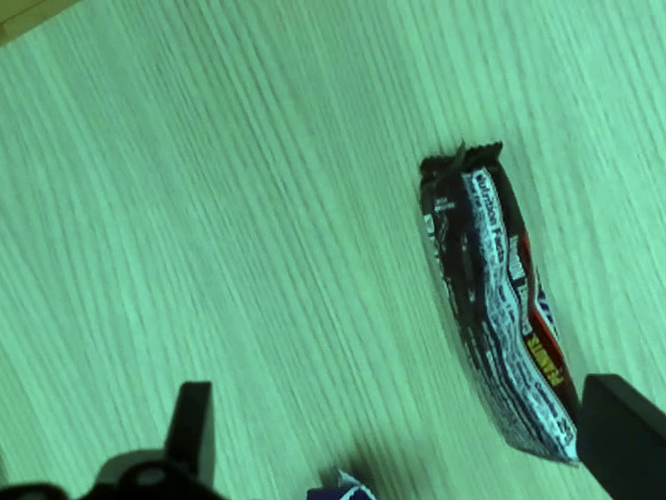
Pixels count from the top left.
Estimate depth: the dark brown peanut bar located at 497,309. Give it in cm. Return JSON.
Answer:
{"estimate_cm": 24.8}
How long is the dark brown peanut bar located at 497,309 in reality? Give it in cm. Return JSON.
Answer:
{"estimate_cm": 11.8}
